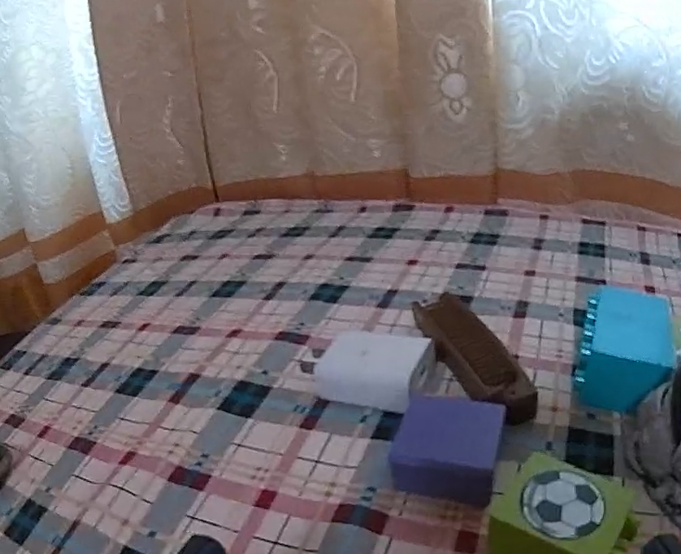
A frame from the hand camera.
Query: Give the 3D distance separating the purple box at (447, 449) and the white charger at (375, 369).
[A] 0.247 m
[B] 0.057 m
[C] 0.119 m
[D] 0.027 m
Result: B
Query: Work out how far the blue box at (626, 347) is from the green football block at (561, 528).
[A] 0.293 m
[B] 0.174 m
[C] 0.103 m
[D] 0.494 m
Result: C
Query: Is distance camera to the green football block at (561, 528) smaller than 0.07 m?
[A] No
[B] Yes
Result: A
